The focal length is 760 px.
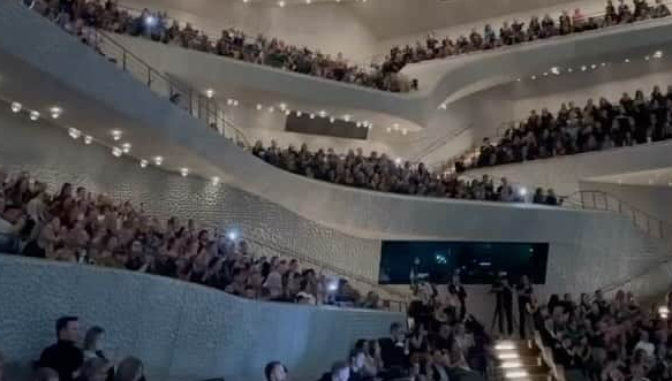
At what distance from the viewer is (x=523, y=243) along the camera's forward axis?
55.8ft

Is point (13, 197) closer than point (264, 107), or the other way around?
point (13, 197)

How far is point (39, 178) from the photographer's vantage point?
10976mm

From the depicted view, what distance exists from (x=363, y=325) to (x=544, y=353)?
10.1 feet

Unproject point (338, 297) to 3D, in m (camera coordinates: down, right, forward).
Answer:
(1.73, 0.04, 12.37)

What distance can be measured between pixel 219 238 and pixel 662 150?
34.3 ft

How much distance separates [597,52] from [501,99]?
3.60 meters

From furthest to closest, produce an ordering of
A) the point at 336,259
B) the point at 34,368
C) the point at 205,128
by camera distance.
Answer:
the point at 336,259, the point at 205,128, the point at 34,368

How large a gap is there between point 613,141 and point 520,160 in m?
2.17

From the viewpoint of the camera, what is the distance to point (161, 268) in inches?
303

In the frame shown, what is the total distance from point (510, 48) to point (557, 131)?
2.67m

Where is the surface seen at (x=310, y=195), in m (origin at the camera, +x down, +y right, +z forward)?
(0.09, -0.51, 15.24)

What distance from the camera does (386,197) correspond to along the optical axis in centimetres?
1588

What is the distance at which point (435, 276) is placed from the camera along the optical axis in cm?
1717

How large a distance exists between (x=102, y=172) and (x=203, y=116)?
3536 millimetres

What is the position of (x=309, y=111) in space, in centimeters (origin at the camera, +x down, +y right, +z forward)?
(-189, -63, 1809)

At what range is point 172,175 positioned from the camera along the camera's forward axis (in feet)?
44.3

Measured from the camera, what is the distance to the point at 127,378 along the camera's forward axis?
16.0ft

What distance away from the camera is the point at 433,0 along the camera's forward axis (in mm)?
21814

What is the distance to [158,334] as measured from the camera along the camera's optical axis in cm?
696

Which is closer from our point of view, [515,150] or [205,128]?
[205,128]

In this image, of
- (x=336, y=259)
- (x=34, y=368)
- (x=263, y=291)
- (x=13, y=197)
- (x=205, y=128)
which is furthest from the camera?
(x=336, y=259)

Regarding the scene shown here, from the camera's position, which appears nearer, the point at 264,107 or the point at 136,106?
the point at 136,106
